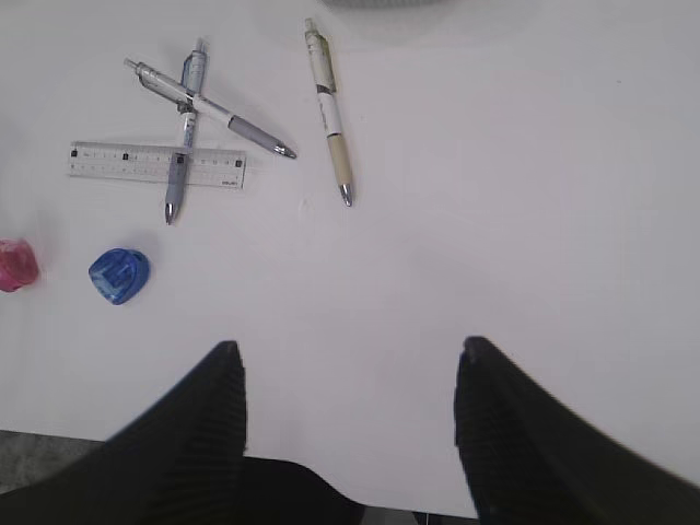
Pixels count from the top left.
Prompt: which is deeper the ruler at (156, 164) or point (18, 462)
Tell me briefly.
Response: It would be point (18, 462).

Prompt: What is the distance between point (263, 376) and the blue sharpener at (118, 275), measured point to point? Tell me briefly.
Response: About 13.6 centimeters apart.

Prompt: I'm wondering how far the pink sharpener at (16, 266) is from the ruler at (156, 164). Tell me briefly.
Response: Roughly 13.4 centimeters in a straight line.

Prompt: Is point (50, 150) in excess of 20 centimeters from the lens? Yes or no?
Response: yes

